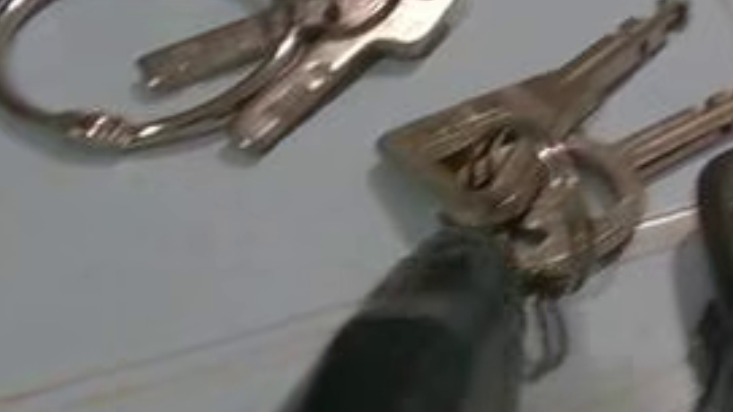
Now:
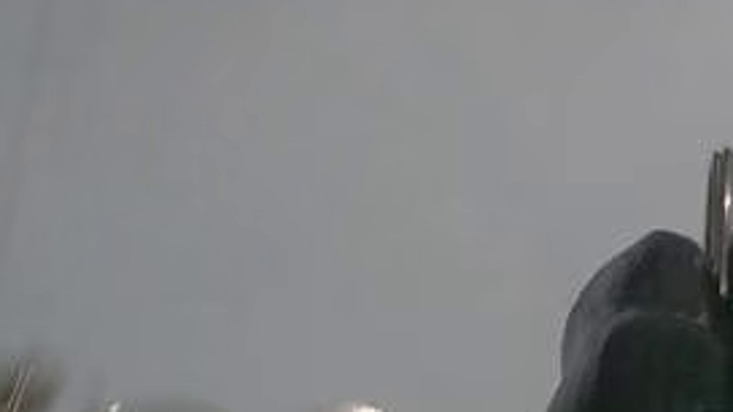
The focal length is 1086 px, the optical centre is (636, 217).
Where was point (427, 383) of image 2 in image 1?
out of view
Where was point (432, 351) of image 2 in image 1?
out of view
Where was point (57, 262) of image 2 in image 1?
out of view
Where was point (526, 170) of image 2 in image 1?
out of view
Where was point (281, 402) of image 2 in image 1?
out of view
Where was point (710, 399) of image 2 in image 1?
on the gripper
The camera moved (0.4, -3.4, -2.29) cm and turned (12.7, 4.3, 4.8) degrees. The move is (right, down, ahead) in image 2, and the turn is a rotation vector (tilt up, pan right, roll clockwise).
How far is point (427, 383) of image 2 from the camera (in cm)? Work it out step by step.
Match in image 1: out of view, so can't triangulate
Depth by eye ≈ 19.0 cm
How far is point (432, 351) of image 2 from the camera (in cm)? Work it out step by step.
Match in image 1: out of view, so can't triangulate
Depth by eye ≈ 19.8 cm
